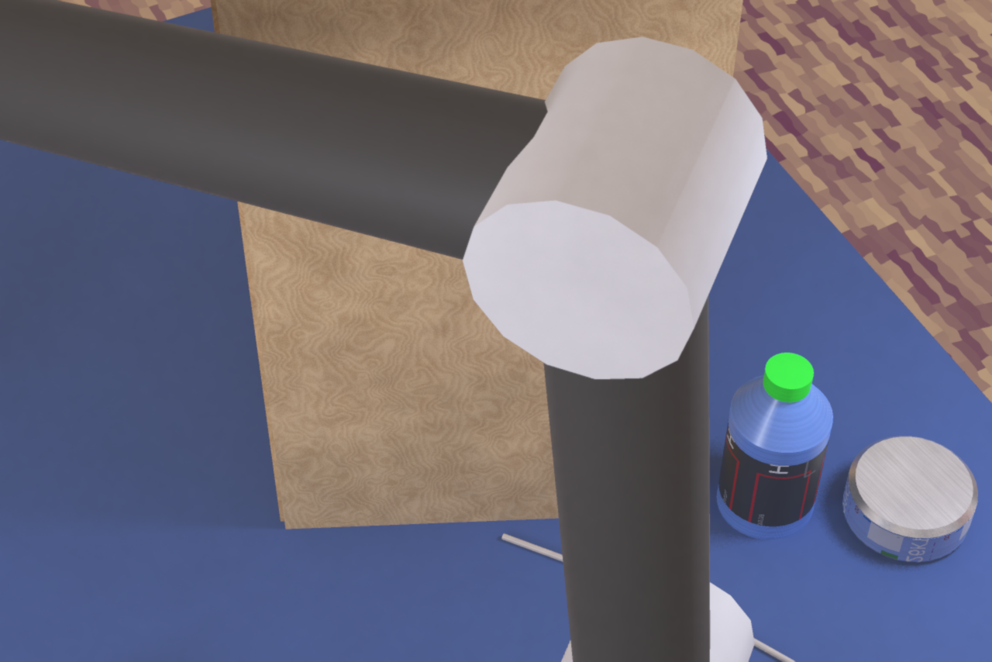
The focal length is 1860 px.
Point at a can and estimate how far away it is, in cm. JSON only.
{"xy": [910, 498], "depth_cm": 121.7}
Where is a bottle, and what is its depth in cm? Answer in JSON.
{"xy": [774, 450], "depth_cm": 116.8}
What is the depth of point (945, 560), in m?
1.227
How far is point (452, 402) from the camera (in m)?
1.152
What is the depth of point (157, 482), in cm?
126.6
